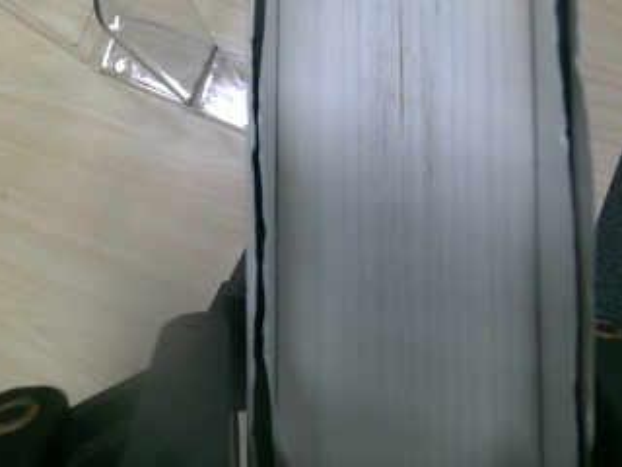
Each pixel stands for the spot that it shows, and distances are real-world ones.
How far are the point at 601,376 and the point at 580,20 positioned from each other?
0.305 metres

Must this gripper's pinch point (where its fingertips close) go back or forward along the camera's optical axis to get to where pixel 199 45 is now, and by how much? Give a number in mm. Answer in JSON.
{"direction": "forward", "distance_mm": 186}

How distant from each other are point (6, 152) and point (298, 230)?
335 millimetres

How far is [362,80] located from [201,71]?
266 mm

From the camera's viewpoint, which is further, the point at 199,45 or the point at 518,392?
the point at 199,45

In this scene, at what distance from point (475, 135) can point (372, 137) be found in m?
0.015

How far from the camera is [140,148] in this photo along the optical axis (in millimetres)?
303

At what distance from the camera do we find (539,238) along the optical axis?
59 millimetres

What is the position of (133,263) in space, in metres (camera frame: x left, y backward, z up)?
(0.125, -0.304, -0.021)

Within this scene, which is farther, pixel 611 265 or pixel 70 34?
pixel 611 265

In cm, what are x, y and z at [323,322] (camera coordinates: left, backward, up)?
(-0.2, -6.3, -1.3)

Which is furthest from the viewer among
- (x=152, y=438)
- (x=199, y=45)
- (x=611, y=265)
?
(x=611, y=265)

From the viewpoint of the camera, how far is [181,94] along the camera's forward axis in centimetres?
29.9

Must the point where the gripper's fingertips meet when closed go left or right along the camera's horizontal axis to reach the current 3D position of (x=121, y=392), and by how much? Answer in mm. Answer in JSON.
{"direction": "left", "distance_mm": 46}

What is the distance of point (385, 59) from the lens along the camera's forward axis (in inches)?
2.46

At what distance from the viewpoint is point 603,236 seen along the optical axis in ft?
3.004

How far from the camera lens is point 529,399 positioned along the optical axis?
5.9 cm

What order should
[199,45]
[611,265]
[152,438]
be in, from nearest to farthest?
1. [152,438]
2. [199,45]
3. [611,265]

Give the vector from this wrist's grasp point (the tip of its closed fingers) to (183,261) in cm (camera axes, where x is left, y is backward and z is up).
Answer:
(10.3, -18.9, -1.3)

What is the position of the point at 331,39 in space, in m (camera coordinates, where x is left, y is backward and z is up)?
(-0.003, -0.063, 0.029)

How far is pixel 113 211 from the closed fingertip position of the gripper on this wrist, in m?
0.248

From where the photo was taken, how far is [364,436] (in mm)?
62

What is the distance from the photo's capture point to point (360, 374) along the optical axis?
6.2 centimetres

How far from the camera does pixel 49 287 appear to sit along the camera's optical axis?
0.310 m

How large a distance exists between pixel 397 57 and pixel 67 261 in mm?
312

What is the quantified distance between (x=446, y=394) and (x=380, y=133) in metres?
0.039
